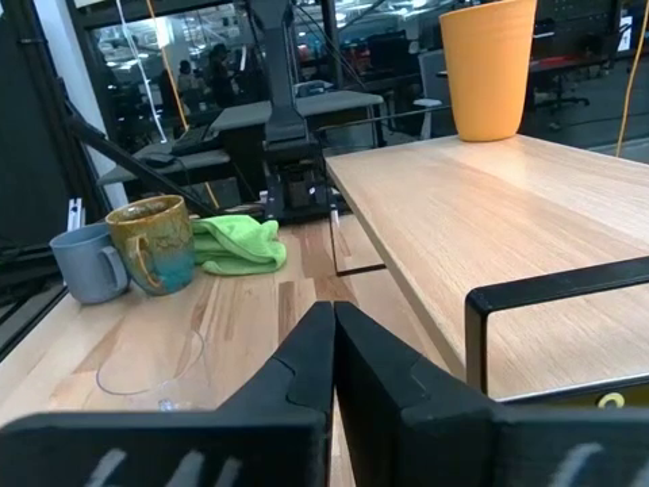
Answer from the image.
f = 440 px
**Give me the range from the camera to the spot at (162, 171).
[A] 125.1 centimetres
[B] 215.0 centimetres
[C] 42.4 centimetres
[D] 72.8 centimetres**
A

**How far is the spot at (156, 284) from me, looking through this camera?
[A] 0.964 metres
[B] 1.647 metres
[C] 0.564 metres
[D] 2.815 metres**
C

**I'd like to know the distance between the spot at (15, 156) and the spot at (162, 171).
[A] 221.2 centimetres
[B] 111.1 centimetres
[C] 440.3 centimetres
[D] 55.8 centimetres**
A

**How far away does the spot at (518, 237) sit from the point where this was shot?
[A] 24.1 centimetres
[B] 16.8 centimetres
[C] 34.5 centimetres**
A

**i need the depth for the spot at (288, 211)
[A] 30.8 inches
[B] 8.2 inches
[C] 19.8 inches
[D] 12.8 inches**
A

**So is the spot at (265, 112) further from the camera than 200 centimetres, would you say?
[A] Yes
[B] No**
B

